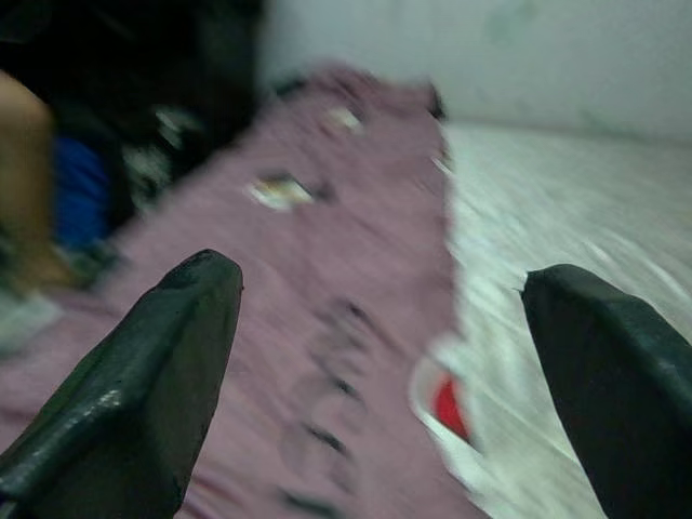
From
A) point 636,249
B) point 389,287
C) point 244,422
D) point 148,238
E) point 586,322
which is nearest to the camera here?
point 586,322

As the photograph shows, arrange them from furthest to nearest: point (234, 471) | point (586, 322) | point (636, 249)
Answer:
point (636, 249) > point (234, 471) > point (586, 322)

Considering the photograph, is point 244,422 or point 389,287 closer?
point 244,422

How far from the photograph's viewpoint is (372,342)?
1.113 ft

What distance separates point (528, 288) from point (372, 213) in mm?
484

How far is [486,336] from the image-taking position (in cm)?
41.7

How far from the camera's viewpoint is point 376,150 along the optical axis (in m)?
0.849

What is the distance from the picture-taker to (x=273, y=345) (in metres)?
0.339

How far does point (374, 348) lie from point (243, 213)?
32.5cm

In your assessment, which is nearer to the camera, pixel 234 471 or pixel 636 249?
pixel 234 471

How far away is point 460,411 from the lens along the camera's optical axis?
0.978 ft

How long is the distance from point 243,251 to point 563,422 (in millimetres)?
426

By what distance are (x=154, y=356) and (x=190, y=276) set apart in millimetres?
24

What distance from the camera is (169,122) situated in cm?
106.3

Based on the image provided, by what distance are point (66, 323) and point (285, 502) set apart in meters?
0.256

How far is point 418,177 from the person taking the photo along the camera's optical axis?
0.726 meters

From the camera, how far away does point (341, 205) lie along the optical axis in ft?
1.984

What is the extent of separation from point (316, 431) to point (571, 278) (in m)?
0.219

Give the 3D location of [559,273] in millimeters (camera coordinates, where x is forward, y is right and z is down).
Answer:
(92, 45, 4)

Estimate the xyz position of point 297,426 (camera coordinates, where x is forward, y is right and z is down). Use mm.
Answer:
(273, -31, 107)

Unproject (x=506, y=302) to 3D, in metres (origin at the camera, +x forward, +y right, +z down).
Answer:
(0.471, 0.173, 0.050)

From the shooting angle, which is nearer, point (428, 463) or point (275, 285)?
point (428, 463)

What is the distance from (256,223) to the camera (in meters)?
0.557
